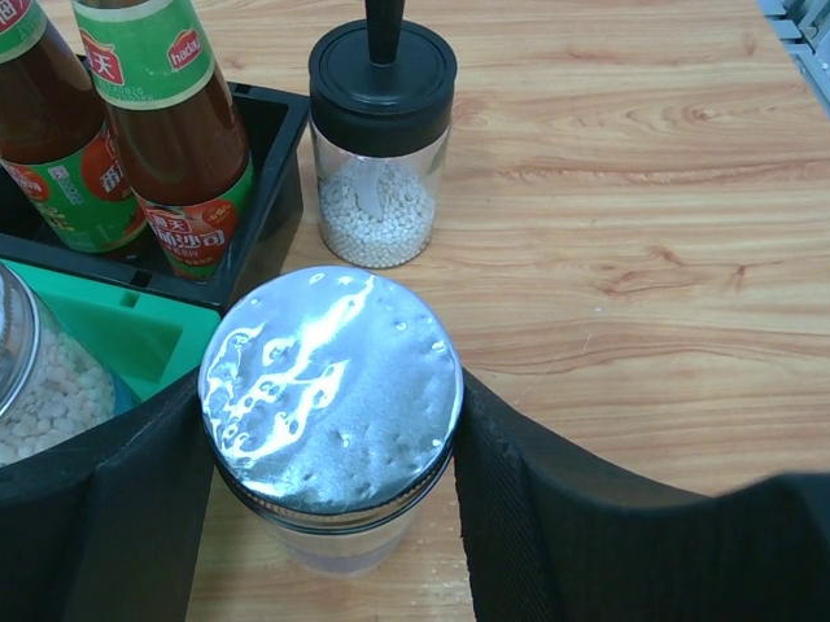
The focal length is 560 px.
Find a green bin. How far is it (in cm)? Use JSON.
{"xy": [142, 337], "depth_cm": 22.1}
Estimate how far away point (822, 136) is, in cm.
35.6
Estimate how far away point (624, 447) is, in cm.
26.0
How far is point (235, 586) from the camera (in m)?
0.233
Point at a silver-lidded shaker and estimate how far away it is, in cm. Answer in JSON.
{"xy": [327, 368], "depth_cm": 11.8}
